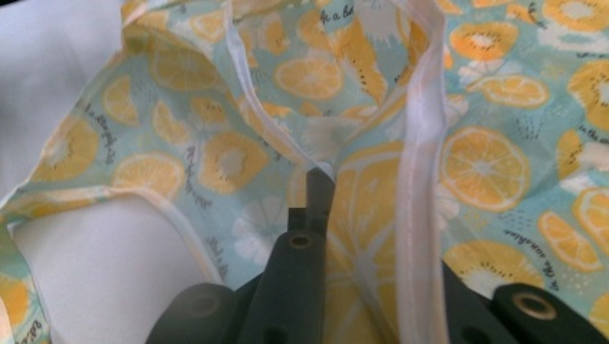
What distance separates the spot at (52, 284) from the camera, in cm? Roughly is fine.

~18 cm

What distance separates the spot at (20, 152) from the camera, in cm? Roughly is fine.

~24 cm

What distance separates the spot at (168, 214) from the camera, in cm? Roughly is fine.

~19 cm

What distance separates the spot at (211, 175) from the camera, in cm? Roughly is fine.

~20 cm

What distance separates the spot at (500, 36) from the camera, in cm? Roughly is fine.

~24 cm

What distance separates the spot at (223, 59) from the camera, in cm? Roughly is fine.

~18 cm

